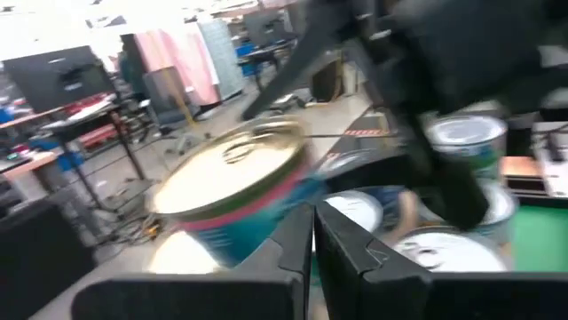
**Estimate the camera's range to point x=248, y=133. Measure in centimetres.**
~16.4 centimetres

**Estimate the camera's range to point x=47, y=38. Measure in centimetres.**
~373.1 centimetres

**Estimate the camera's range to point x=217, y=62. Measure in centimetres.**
~504.8 centimetres

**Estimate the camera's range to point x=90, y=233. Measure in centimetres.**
~232.3 centimetres

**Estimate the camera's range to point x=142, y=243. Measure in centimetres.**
~226.6 centimetres

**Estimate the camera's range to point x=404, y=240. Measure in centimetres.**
~24.5 centimetres

